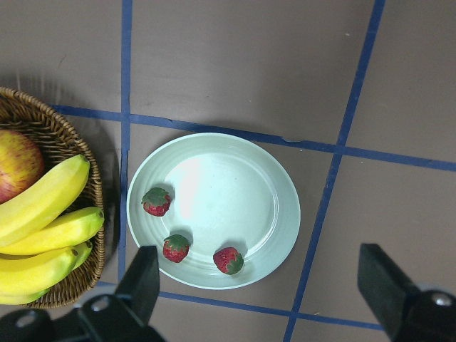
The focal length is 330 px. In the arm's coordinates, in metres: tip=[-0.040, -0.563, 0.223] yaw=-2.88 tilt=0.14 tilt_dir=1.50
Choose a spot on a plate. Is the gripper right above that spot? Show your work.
Plate: at (233, 194)
Where the gripper would land: (257, 145)
Offset right in the image ≈ -0.027 m
Offset up in the image ≈ -0.063 m
Image right, in the arm's axes = (cos(yaw), sin(yaw)) = (cos(-2.88), sin(-2.88)) = (-0.966, -0.259)
Image up, in the arm's axes = (-sin(yaw), cos(yaw)) = (0.259, -0.966)
Move = offset right · image right + offset up · image up = -0.027 · (-0.966, -0.259) + (-0.063) · (0.259, -0.966) = (0.010, 0.068) m
Target = tip + move = (-0.040, -0.563) + (0.010, 0.068) = (-0.030, -0.495) m
Length of the move = √(0.010² + 0.068²) = 0.069 m
Lined up (within 0.02 m)? 0.069 ≥ 0.02, so no
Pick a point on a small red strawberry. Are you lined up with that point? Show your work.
Small red strawberry: at (155, 202)
Where the gripper would land: (257, 145)
Offset right in the image ≈ -0.111 m
Offset up in the image ≈ -0.063 m
Image right, in the arm's axes = (cos(yaw), sin(yaw)) = (cos(-2.88), sin(-2.88)) = (-0.966, -0.259)
Image up, in the arm's axes = (-sin(yaw), cos(yaw)) = (0.259, -0.966)
Move = offset right · image right + offset up · image up = -0.111 · (-0.966, -0.259) + (-0.063) · (0.259, -0.966) = (0.091, 0.090) m
Target = tip + move = (-0.040, -0.563) + (0.091, 0.090) = (0.051, -0.473) m
Length of the move = √(0.091² + 0.090²) = 0.128 m
Lined up (within 0.02 m)? 0.128 ≥ 0.02, so no
